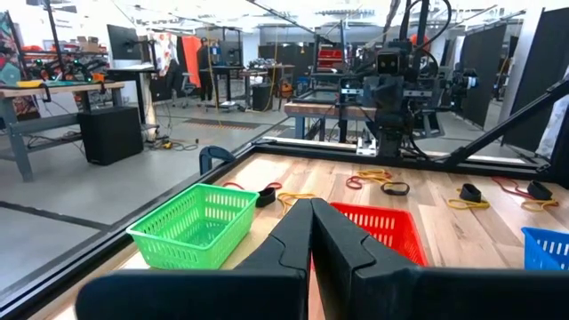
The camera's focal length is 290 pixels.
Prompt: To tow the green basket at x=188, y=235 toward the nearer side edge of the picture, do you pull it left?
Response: yes

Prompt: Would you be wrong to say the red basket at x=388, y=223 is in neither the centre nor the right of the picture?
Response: yes

